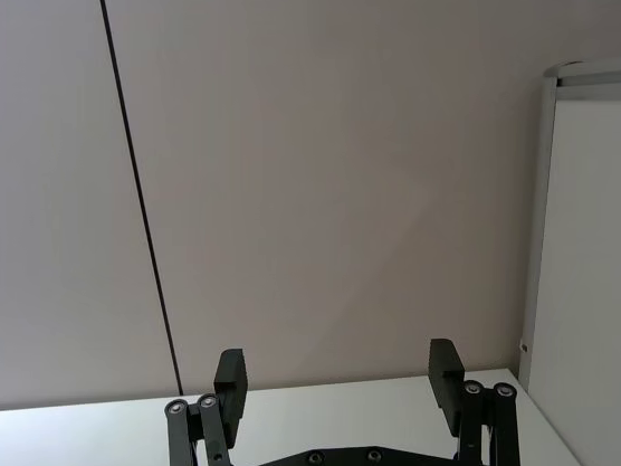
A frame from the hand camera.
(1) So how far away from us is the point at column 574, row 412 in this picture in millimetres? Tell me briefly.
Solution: Depth: 433 millimeters.
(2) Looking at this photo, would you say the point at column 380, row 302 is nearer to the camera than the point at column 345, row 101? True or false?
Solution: false
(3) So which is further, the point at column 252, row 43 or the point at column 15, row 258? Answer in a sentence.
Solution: I think the point at column 15, row 258.
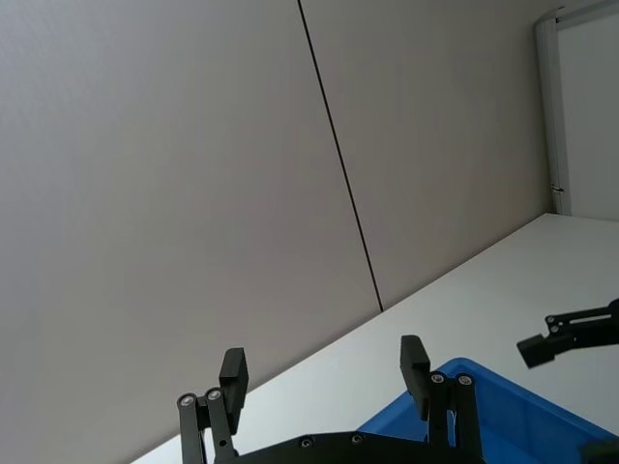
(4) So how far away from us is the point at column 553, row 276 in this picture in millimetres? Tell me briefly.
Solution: Depth: 562 millimeters.
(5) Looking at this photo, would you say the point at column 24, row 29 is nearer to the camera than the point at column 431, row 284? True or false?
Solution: true
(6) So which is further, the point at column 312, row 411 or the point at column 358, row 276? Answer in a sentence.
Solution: I think the point at column 358, row 276.
